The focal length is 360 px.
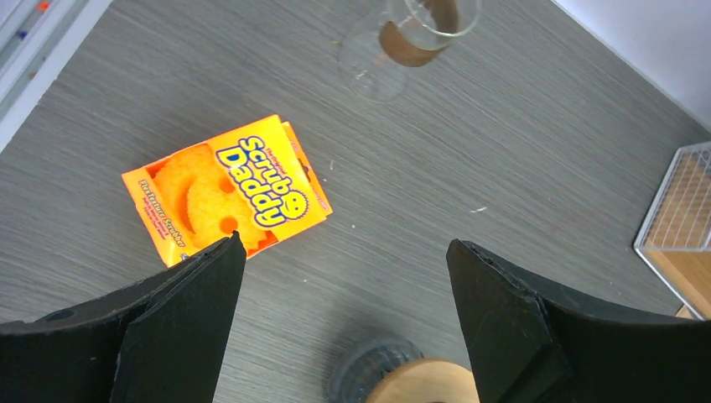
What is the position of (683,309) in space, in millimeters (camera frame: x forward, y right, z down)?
(535, 489, 159)

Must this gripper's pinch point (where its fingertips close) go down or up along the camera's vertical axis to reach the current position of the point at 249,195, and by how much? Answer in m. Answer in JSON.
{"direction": "up", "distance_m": 0.024}

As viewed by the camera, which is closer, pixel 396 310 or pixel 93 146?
pixel 93 146

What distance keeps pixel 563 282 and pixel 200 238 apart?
1.429ft

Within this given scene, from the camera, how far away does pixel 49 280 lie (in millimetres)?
288

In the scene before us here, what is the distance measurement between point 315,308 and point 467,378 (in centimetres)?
15.0

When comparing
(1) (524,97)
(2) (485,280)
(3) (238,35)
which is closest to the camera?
(2) (485,280)

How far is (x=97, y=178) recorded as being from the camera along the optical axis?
305mm

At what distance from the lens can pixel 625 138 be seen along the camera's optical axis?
52.9 centimetres

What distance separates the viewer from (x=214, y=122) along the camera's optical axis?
0.340 metres

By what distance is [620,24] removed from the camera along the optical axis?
20.44 inches

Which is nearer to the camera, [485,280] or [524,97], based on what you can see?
[485,280]

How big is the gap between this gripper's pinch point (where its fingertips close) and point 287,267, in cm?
21.5

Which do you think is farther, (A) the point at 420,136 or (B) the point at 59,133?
(A) the point at 420,136

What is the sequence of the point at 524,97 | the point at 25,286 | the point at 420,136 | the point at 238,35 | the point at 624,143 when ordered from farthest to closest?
the point at 624,143 → the point at 524,97 → the point at 420,136 → the point at 238,35 → the point at 25,286

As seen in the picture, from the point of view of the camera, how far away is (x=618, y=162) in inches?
20.49

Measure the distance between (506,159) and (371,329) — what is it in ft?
0.866

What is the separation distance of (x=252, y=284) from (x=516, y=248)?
1.030 feet

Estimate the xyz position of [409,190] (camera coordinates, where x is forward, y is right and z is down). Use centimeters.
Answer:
(40.3, 6.0, -1.3)

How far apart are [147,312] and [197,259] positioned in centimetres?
3.8

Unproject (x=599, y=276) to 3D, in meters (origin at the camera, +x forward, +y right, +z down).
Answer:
(0.486, 0.330, 0.100)

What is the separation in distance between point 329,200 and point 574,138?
362 mm

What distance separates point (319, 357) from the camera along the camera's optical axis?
352mm

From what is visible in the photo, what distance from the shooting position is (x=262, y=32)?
0.364 m

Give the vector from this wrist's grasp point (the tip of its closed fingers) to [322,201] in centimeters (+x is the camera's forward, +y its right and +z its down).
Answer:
(21.5, -3.0, -2.0)

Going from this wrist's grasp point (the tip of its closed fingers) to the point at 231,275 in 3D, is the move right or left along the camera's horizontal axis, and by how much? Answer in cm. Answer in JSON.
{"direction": "left", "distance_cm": 4.3}

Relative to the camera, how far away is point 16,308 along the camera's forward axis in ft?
0.917
